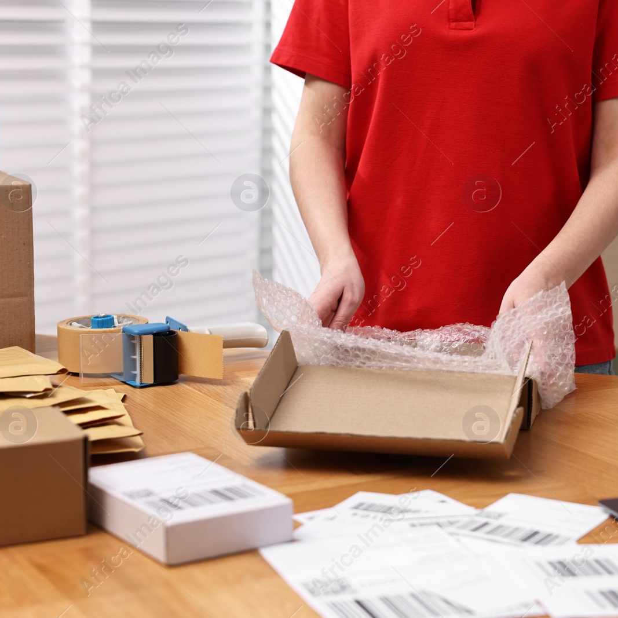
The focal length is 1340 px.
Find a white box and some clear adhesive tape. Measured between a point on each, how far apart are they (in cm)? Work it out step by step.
White box: at (185, 507), depth ≈ 117.7 cm
Clear adhesive tape: at (94, 338), depth ≈ 161.4 cm
Gap across the image ≈ 21.8 cm
Depth gap = 161.4 - 117.7 = 43.7 cm
Straight-line distance = sqrt(gap across the image^2 + depth gap^2) = sqrt(21.8^2 + 43.7^2) = 48.8 cm
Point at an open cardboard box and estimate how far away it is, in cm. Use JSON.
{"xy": [384, 409], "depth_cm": 139.5}
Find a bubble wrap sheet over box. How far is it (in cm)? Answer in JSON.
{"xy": [437, 343], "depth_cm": 159.4}
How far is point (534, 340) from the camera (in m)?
1.499
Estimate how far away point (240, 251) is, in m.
3.343
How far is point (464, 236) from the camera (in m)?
1.807
